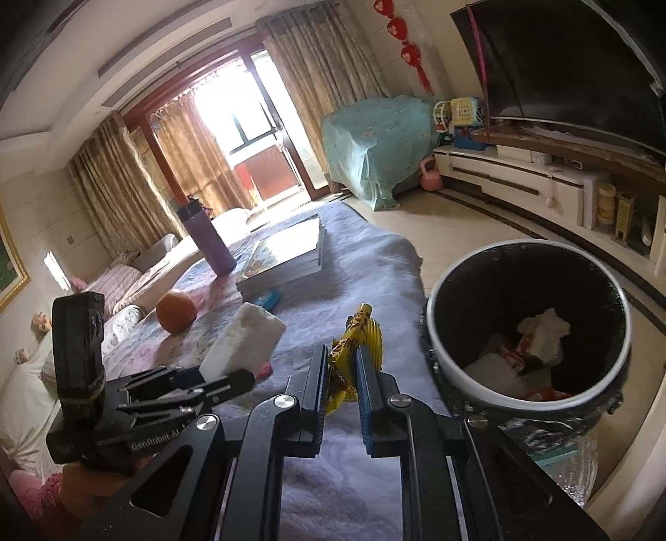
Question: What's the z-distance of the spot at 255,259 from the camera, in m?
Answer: About 0.478 m from the camera.

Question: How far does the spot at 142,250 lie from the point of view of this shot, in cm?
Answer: Its depth is about 225.9 cm.

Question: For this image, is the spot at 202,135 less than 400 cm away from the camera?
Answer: Yes

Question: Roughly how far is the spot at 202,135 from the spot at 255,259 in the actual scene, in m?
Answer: ~3.568 m

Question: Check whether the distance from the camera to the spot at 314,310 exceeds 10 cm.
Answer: Yes

